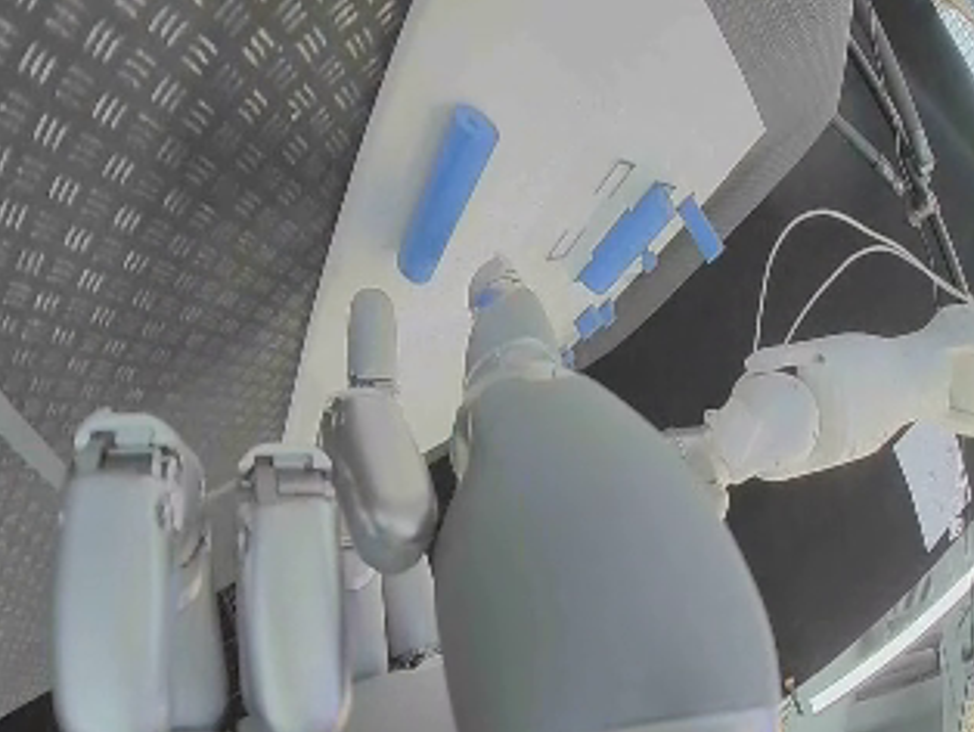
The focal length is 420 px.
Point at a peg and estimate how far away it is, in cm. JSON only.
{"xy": [445, 190], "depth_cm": 11.4}
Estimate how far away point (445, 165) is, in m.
0.110
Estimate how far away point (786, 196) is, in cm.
59.5
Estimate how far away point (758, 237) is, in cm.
66.0
